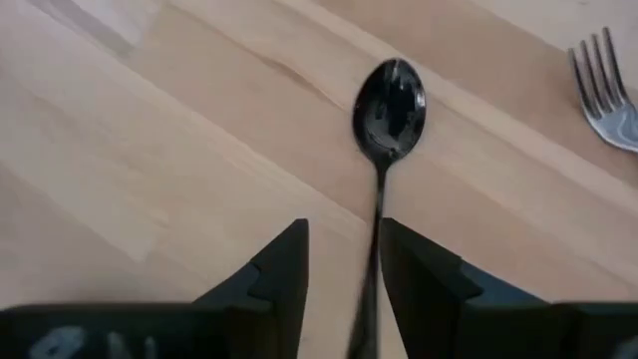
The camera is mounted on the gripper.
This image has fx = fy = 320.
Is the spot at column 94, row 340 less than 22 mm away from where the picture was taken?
No
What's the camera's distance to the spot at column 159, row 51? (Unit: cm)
About 19.1 cm
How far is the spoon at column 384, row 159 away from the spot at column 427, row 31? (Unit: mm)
About 74 mm
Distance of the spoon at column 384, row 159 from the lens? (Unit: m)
About 0.166 m
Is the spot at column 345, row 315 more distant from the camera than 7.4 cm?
Yes
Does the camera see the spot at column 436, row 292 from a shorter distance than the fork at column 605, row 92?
Yes
